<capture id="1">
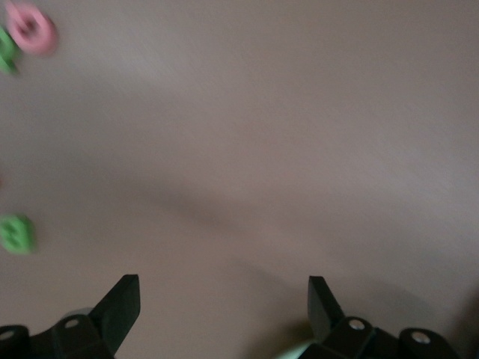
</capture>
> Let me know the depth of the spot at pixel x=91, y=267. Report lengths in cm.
About 26.8 cm
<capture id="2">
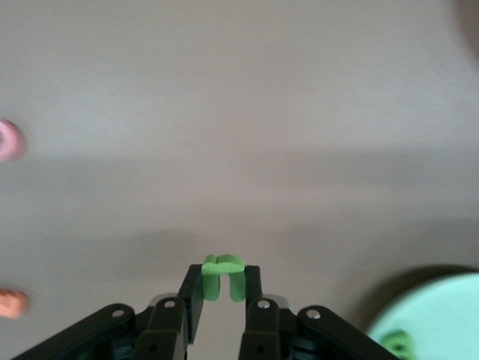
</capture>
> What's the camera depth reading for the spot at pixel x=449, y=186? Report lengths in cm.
About 24.0 cm
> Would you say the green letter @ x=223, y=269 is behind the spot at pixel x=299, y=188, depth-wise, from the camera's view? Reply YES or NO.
NO
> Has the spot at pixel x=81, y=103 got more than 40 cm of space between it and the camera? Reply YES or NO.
NO
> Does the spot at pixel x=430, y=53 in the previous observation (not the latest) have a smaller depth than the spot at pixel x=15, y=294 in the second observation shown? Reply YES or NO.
YES
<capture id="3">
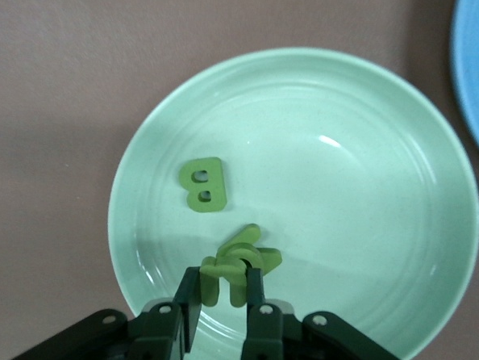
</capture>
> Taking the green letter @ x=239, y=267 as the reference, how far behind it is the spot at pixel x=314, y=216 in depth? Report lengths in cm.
About 3.9 cm
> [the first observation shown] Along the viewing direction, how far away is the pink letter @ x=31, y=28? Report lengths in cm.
About 23.8 cm
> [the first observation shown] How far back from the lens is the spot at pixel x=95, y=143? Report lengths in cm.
About 25.0 cm
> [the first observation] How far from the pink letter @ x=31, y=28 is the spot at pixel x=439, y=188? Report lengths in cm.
About 36.1 cm
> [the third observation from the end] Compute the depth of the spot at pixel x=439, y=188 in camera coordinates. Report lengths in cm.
About 23.5 cm
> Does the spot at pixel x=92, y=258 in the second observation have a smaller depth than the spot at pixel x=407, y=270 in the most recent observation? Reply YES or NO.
NO
